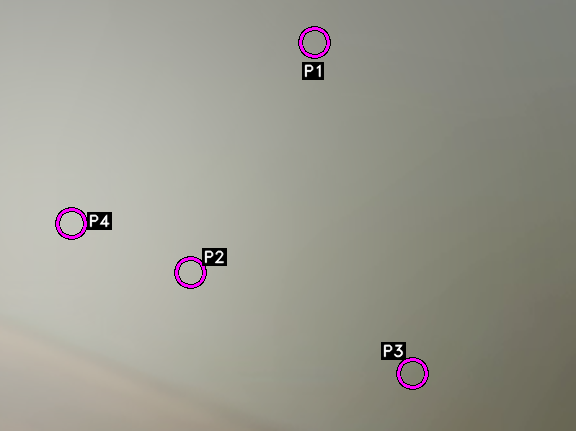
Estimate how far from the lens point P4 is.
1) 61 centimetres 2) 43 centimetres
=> 1
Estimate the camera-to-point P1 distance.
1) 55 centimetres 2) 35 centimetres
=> 1
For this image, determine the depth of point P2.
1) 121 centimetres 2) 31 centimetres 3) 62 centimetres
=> 3
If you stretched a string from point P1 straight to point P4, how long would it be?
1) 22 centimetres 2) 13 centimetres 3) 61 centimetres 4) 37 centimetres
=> 1
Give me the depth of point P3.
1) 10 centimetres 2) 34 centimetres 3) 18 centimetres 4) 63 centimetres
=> 4
